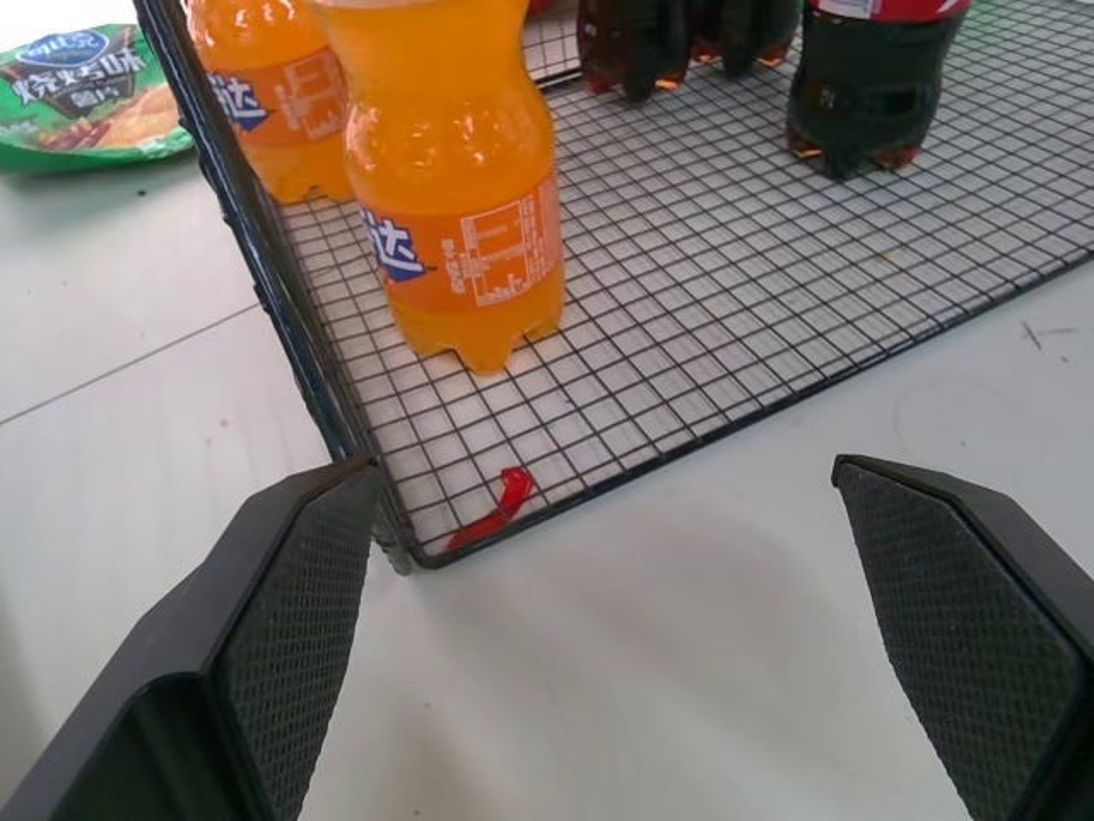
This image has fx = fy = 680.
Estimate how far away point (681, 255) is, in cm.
27.2
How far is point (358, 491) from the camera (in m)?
0.10
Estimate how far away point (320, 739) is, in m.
0.08
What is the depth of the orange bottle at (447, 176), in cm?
20.4
